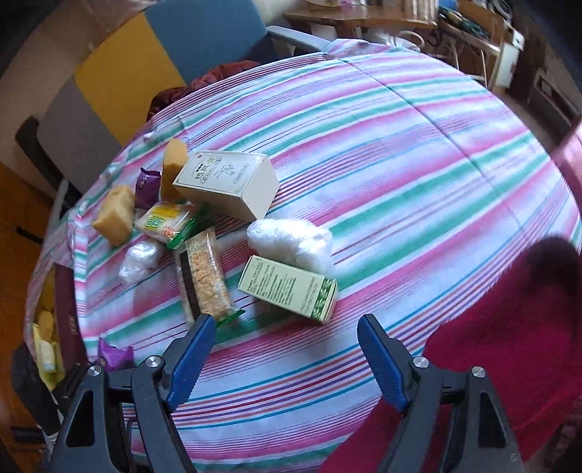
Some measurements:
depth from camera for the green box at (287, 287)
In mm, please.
159 mm.
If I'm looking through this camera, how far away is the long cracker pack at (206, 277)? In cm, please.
18.7 cm.
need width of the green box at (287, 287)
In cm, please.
3.1 cm.
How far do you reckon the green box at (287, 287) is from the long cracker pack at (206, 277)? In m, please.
0.077 m.
